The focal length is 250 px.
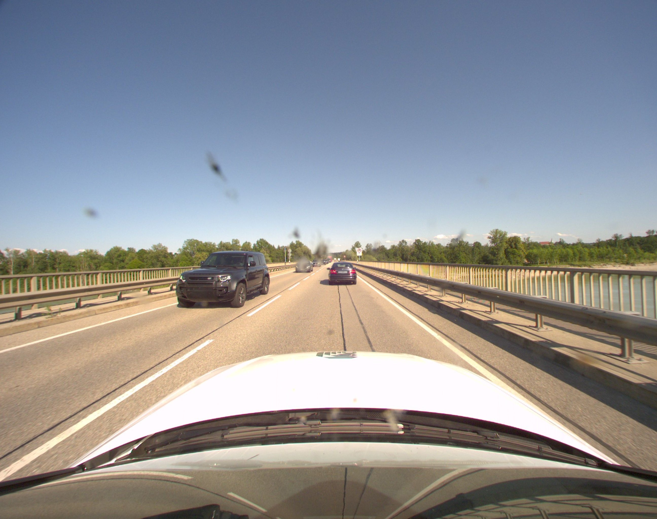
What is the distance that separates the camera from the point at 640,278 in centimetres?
394

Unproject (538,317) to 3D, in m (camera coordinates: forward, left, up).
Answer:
(4.52, -3.77, -1.09)

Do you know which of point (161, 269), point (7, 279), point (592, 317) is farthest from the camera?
point (161, 269)

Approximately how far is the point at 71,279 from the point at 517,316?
12.8 m

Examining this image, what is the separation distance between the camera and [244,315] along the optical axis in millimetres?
6908

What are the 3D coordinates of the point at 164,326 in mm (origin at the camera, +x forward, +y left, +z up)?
(5713, 3910, -1564)

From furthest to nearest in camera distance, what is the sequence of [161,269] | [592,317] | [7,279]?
[161,269] → [7,279] → [592,317]

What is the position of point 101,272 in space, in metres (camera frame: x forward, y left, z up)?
(9.02, 8.49, -0.52)

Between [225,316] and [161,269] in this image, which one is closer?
[225,316]

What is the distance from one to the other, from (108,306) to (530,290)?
11779 millimetres

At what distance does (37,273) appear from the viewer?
23.2ft

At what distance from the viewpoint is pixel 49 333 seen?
5.15 meters

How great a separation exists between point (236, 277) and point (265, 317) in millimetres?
2162

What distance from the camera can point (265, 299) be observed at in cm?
949

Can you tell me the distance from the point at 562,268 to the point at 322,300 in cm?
672

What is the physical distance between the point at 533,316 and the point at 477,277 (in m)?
3.34

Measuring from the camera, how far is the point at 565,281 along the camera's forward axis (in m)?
5.22

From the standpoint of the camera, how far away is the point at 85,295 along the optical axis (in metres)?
7.01

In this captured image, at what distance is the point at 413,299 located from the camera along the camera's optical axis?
900 cm

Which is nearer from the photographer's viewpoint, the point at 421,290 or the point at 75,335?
the point at 75,335

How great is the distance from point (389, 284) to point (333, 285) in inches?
128

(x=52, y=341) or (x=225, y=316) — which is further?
(x=225, y=316)

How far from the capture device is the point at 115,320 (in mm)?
6300
